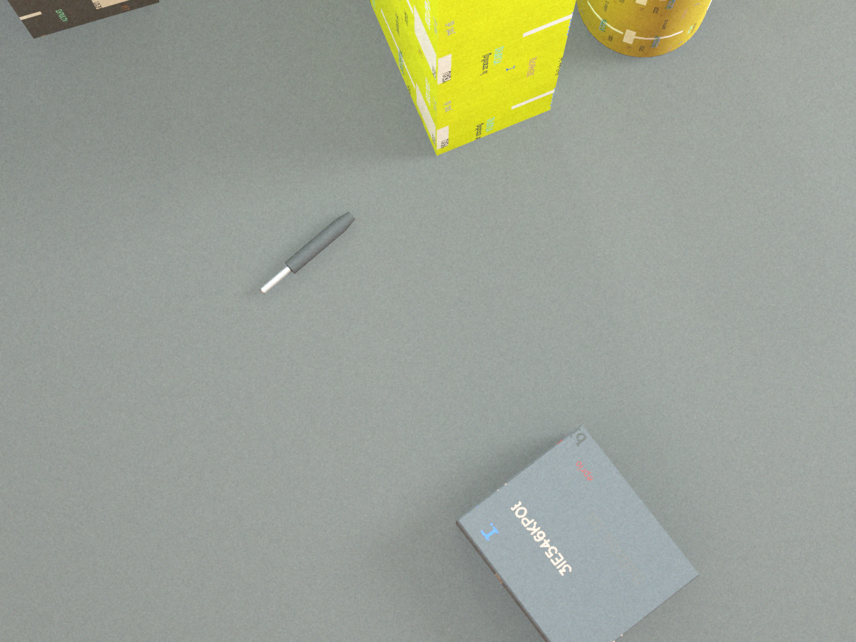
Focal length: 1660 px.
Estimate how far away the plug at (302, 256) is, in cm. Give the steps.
Physical span ≈ 5.7 cm
Edge pixels: (262, 291), (351, 215)
Span in pixels = √((351 − 262)² + (291 − 215)²) = 117 px
Depth = focal length × physical span ÷ span in pixels = 1660 × 5.7 ÷ 117 = 80.9 cm
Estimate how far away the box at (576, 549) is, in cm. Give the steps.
Physical span ≈ 8.7 cm
Edge pixels: (518, 474), (635, 625)
Span in pixels = √((635 − 518)² + (625 − 474)²) = 191 px
Depth = focal length × physical span ÷ span in pixels = 1660 × 8.7 ÷ 191 = 75.6 cm
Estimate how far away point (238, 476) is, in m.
0.796
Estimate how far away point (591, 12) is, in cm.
80.8
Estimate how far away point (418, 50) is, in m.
0.729
